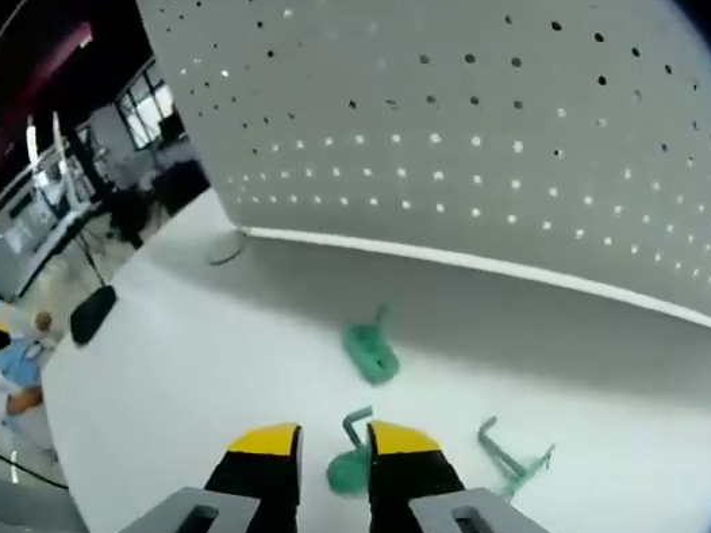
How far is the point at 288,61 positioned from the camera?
0.515ft

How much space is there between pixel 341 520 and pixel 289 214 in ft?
0.821

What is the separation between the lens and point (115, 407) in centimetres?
16.8

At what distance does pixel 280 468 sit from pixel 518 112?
19.2cm

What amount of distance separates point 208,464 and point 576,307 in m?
0.276

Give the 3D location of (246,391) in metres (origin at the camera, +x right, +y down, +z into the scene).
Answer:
(-0.073, 0.084, 0.171)

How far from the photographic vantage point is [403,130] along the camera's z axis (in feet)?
0.548

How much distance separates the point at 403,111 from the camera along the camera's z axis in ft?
0.516

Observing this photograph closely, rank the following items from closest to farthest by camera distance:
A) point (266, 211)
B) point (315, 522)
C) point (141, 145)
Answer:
point (315, 522)
point (266, 211)
point (141, 145)

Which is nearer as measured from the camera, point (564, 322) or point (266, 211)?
point (564, 322)

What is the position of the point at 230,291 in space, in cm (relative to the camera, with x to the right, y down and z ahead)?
(-11.8, 2.3, 25.3)

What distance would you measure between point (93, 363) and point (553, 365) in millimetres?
440

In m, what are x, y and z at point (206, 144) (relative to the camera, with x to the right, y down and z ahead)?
(-0.148, -0.128, 0.244)

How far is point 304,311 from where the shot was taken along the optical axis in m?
0.216

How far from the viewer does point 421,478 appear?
0.065 m

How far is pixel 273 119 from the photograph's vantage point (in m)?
0.198

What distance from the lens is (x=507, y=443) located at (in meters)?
0.115

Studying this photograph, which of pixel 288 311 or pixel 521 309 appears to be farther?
pixel 288 311

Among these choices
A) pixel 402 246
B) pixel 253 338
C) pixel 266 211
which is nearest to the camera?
pixel 253 338

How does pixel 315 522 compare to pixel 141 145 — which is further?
pixel 141 145

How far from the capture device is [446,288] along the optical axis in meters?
0.205

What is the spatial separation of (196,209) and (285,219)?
27.6 cm

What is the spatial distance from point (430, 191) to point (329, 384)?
14.4 cm
